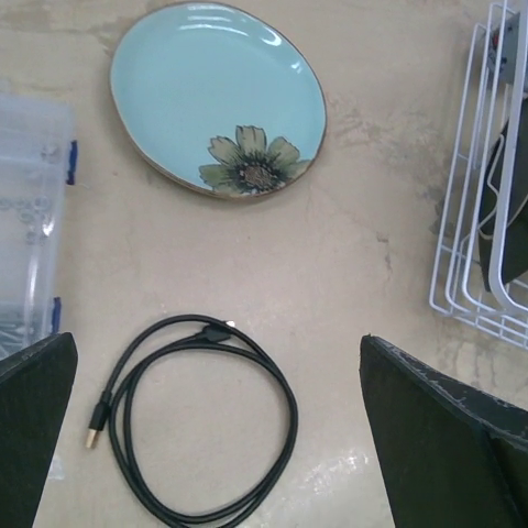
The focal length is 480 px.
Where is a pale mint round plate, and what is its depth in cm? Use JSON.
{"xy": [215, 87], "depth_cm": 43.9}
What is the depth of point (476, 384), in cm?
45.3
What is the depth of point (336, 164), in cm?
46.9
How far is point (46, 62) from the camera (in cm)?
40.3
